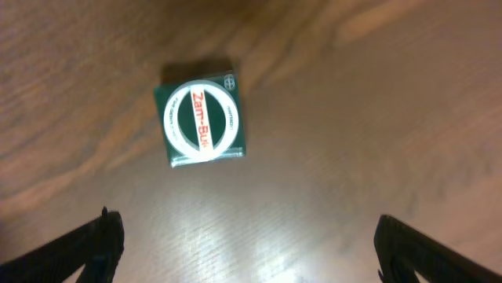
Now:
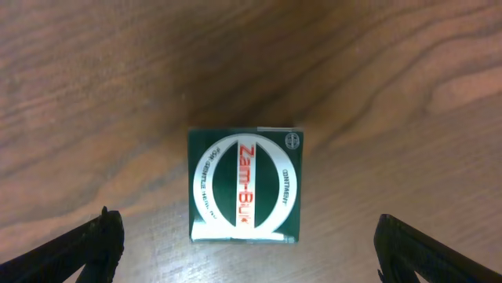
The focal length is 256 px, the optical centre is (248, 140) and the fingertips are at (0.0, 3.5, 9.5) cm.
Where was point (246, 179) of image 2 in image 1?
[201, 117]
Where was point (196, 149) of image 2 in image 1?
[161, 102]
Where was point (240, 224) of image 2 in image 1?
[203, 149]
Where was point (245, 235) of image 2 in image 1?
[208, 156]
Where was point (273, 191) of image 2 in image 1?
[221, 122]
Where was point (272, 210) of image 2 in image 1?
[223, 135]
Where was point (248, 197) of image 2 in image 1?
[204, 129]
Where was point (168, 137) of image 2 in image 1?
[140, 98]
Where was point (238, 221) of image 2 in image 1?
[201, 147]
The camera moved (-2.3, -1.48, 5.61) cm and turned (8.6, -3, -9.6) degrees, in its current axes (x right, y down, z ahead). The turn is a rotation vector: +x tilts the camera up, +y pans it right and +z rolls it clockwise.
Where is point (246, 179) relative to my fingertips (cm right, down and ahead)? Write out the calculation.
Match in image 1: (201, 117)
Lens distortion: small
Corrected for the turn = (201, 117) rotated by (-8.6, 3, 9.6) degrees = (216, 149)
Parallax in x = 216 - 246 = -30 px
Pixels from centre = 216 - 248 = -32 px
Depth = (focal length * move right - pixels from centre * move ahead) / parallax = (256 * (-2.3) - (-32) * 5.61) / (-30) = (-588.8 - (-179.52)) / (-30) = -409.28 / (-30) = 13.6 cm
Right of the camera = (x - centre x) * depth / focal length = (246 - 248) * 13.6 / 256 = -0.1 cm
Down from the camera = (y - centre y) * depth / focal length = (179 - 140) * 13.6 / 256 = 2.1 cm
From the fingertips = (right, down, depth) - fingertips = (-0.1, 2.1, 13.6) - (0.0, 3.5, 9.5) = (-0.1, -1.4, 4.1) cm
Between the fingers? no
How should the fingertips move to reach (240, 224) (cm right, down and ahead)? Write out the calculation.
Match in image 1: (203, 149)
Lens distortion: small
Corrected for the turn = (203, 149) rotated by (-8.6, 3, 9.6) degrees = (212, 181)
Parallax in y = 181 - 224 = -43 px
Pixels from centre = 181 - 140 = 41 px
Depth = (focal length * move down - pixels from centre * move ahead) / parallax = (256 * (-1.48) - 41 * 5.61) / (-43) = (-378.88 - 230.01) / (-43) = -608.89 / (-43) = 14.2 cm
Right of the camera = (x - centre x) * depth / focal length = (240 - 248) * 14.2 / 256 = -0.4 cm
Down from the camera = (y - centre y) * depth / focal length = (224 - 140) * 14.2 / 256 = 4.7 cm
From the fingertips = (right, down, depth) - fingertips = (-0.4, 4.7, 14.2) - (0.0, 3.5, 9.5) = (-0.4, 1.2, 4.7) cm
Between the fingers? no
